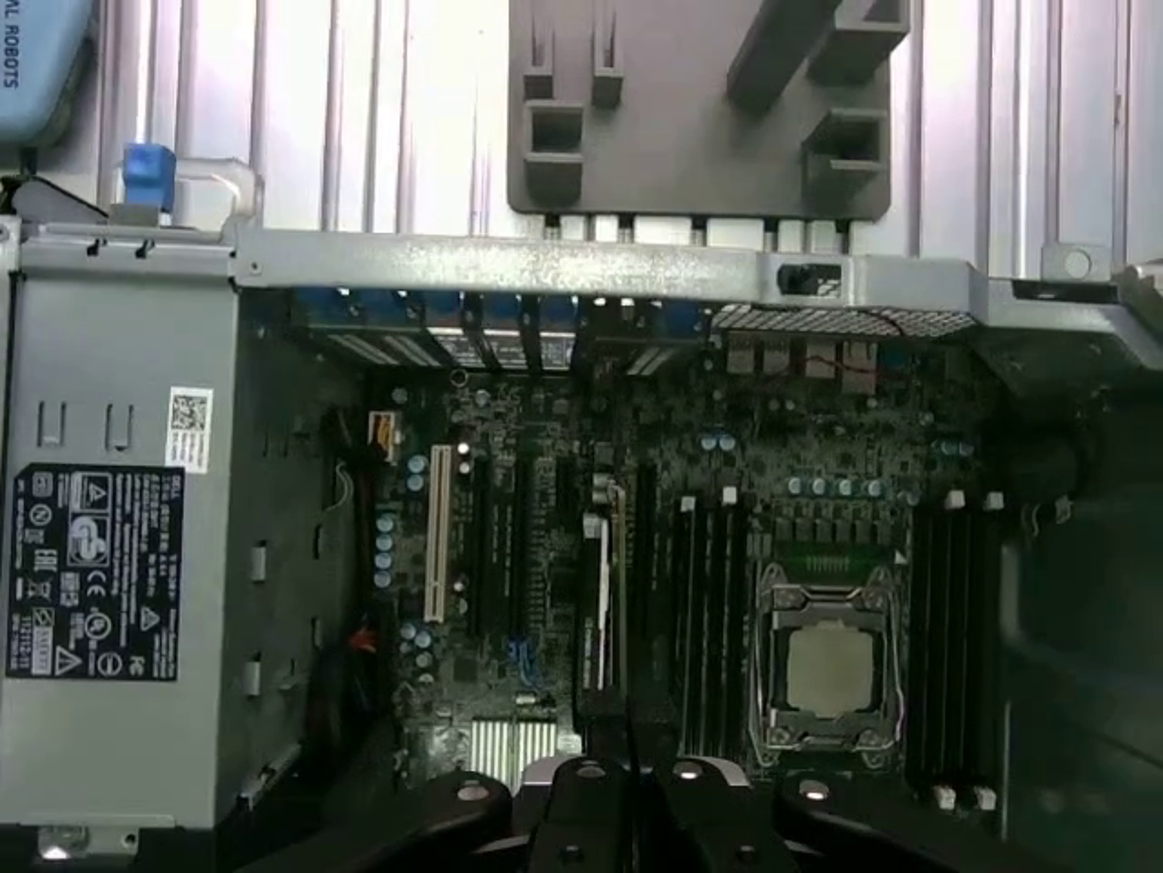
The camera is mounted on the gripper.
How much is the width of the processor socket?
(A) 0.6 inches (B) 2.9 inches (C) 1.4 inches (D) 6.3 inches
B
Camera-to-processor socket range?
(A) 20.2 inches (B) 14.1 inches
B
